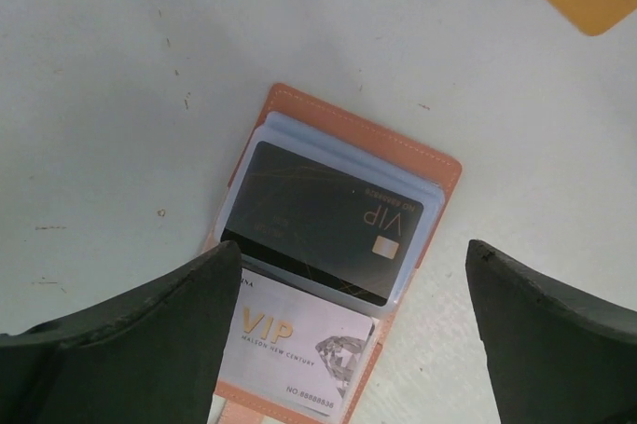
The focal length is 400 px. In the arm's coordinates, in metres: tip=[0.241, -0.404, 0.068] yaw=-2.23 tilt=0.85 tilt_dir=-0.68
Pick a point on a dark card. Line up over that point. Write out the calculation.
Dark card: pixel (318, 223)
Where the gripper would land: (351, 236)
Error right in the image ≈ -0.015 m
Error up in the image ≈ 0.006 m
Image right, in the arm's axes = (cos(yaw), sin(yaw)) = (cos(-2.23), sin(-2.23)) = (-0.612, -0.790)
Image up, in the arm's axes = (-sin(yaw), cos(yaw)) = (0.790, -0.612)
Move = error right × image right + error up × image up = -0.015 × (-0.612, -0.790) + 0.006 × (0.790, -0.612) = (0.014, 0.008) m
Goal = tip + move = (0.241, -0.404) + (0.014, 0.008) = (0.255, -0.396) m
Distance to move = √(0.014² + 0.008²) = 0.016 m
Already lined up (within 0.02 m)? 0.016 < 0.02, so yes
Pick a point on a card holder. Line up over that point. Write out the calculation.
Card holder: pixel (408, 154)
Where the gripper would land: (351, 236)
Error right in the image ≈ 0.030 m
Error up in the image ≈ 0.040 m
Image right, in the arm's axes = (cos(yaw), sin(yaw)) = (cos(-2.23), sin(-2.23)) = (-0.612, -0.790)
Image up, in the arm's axes = (-sin(yaw), cos(yaw)) = (0.790, -0.612)
Move = error right × image right + error up × image up = 0.030 × (-0.612, -0.790) + 0.040 × (0.790, -0.612) = (0.013, -0.048) m
Goal = tip + move = (0.241, -0.404) + (0.013, -0.048) = (0.254, -0.452) m
Distance to move = √(0.013² + (-0.048)²) = 0.050 m
Already lined up (within 0.02 m)? 0.050 ≥ 0.02, so no
